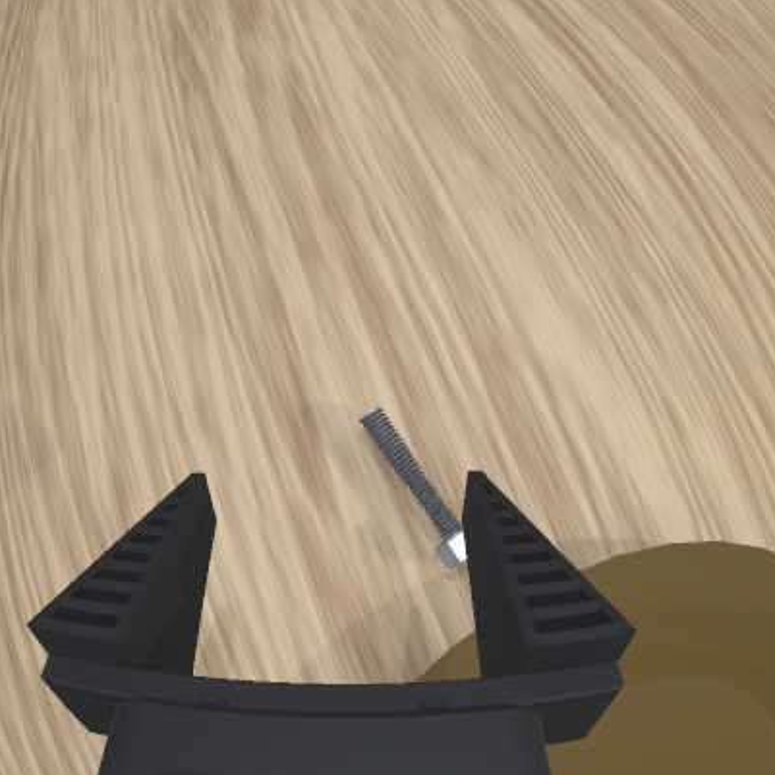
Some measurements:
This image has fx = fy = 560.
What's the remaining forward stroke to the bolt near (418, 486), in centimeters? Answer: about 4.8 cm
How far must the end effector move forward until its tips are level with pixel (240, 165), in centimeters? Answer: about 17.1 cm
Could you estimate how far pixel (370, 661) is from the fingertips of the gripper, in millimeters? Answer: about 93 mm
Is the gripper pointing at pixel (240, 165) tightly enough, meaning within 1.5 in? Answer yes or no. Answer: no
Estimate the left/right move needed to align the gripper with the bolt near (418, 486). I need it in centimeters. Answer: 2.6 cm to the right
